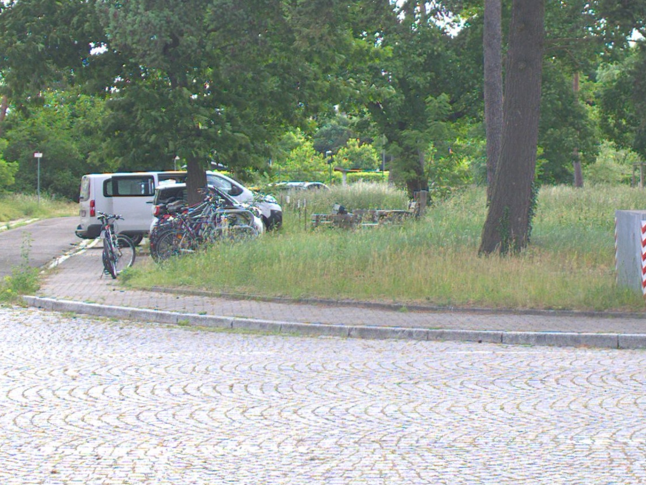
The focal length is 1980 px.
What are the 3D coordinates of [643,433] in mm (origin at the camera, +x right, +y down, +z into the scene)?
(1920, 1132, 11920)

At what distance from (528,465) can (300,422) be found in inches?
87.5

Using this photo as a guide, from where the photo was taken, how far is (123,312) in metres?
23.8

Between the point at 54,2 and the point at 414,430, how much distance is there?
29669 millimetres

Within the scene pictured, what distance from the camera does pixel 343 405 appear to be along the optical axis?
43.7 ft

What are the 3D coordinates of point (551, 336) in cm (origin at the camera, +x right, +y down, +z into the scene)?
(224, 91, 1938)

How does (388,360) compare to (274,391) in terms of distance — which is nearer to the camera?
(274,391)

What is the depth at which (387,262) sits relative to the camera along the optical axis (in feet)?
93.0

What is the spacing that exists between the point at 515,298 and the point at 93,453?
37.4 ft

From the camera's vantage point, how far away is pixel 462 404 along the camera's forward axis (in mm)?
13421

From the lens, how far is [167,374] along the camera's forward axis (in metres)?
15.6

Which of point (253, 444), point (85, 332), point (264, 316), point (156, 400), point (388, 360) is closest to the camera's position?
point (253, 444)

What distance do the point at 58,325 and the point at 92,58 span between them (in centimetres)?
1938

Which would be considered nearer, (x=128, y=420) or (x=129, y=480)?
(x=129, y=480)

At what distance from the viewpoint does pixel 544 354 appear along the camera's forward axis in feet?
58.9

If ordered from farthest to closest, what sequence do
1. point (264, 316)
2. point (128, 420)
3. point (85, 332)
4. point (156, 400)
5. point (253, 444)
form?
point (264, 316) > point (85, 332) > point (156, 400) > point (128, 420) > point (253, 444)

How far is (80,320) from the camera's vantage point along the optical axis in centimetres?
2301

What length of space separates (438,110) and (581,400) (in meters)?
50.8

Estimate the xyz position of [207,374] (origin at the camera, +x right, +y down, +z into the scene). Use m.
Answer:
(-0.90, 1.02, 15.51)

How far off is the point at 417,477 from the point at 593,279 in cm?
1314

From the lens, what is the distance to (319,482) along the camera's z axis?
10.2 metres

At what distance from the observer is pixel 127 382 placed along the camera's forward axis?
1501 cm

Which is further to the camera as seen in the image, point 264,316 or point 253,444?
point 264,316
